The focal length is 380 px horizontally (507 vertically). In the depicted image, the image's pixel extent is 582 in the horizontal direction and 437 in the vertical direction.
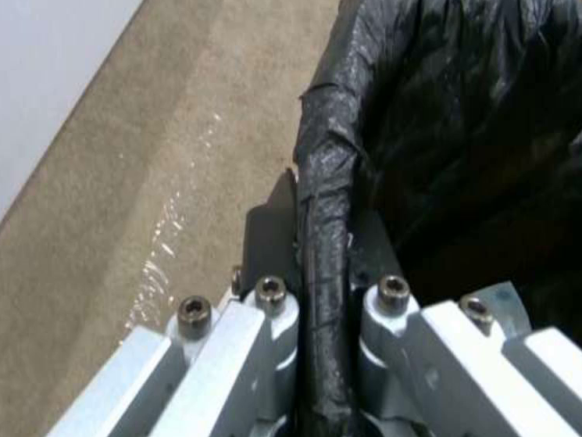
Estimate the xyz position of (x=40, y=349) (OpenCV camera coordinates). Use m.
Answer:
(-0.295, 0.115, 0.438)

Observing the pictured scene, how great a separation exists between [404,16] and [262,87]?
64.1 centimetres

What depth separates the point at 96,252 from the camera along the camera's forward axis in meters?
0.506

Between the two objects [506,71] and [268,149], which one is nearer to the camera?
[506,71]

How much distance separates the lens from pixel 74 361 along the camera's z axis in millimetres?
443

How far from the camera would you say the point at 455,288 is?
233 millimetres

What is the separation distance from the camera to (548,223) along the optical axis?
0.212m

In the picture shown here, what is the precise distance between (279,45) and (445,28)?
0.718m

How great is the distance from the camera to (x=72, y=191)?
1.747ft

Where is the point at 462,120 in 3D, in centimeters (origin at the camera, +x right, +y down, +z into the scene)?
(7.5, -3.2, 17.0)

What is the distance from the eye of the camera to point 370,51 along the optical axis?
4.48 inches

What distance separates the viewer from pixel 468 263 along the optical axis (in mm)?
225

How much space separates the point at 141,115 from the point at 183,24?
21.2cm

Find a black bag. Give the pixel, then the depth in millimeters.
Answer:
(476,116), 171 millimeters

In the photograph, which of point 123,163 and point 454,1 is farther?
point 123,163

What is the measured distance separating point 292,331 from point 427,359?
0.028 meters

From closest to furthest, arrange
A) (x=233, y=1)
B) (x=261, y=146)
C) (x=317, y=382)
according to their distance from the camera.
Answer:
(x=317, y=382)
(x=261, y=146)
(x=233, y=1)

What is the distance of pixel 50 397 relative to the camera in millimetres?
421
